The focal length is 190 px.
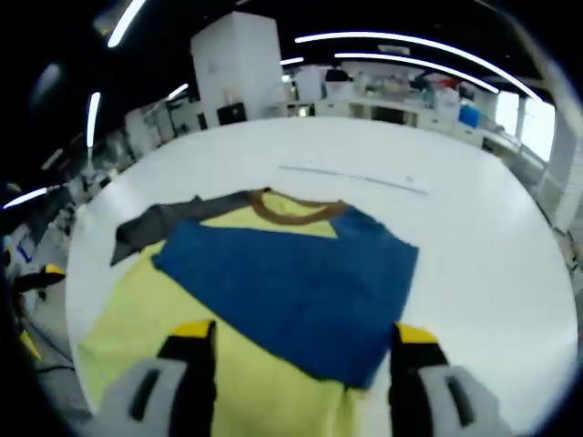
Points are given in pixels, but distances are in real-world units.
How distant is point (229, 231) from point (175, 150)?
970 millimetres

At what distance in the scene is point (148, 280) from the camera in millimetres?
189

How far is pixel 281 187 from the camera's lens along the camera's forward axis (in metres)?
0.315

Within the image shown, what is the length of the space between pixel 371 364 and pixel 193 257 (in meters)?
0.218

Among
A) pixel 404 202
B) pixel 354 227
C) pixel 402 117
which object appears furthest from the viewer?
pixel 402 117

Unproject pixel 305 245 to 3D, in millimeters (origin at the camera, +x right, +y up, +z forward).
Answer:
(6, -10, 206)

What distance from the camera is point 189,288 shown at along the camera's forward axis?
17.7cm

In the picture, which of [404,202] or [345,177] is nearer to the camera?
[404,202]

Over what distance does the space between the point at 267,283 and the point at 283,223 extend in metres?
0.088

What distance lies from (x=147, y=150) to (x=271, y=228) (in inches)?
232.87

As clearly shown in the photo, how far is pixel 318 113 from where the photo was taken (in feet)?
6.245

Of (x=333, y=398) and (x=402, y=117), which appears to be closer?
(x=333, y=398)

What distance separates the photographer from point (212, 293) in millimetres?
171

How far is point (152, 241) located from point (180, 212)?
0.077m

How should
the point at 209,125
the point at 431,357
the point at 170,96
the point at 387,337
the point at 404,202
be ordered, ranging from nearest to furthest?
the point at 431,357, the point at 387,337, the point at 404,202, the point at 209,125, the point at 170,96

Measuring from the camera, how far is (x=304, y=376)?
0.370 ft

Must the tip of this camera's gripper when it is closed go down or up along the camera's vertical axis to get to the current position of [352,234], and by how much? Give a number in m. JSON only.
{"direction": "up", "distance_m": 0.057}

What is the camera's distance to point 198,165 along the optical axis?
1.637ft

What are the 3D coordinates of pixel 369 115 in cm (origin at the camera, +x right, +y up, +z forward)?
(108.1, 187.6, 239.9)

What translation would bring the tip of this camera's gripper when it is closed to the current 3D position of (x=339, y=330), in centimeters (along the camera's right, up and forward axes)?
(1.9, -1.8, 0.6)

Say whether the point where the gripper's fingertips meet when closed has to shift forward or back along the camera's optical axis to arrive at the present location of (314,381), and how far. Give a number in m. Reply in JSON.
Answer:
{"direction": "back", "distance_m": 0.019}

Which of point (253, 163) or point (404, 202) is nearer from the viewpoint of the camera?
point (404, 202)

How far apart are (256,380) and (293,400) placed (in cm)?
3.2

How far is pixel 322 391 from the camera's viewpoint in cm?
10.2

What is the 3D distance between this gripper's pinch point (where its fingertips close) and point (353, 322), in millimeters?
35

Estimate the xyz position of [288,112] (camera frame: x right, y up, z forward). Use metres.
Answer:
(-0.185, 2.011, 2.646)

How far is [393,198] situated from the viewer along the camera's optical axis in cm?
26.2
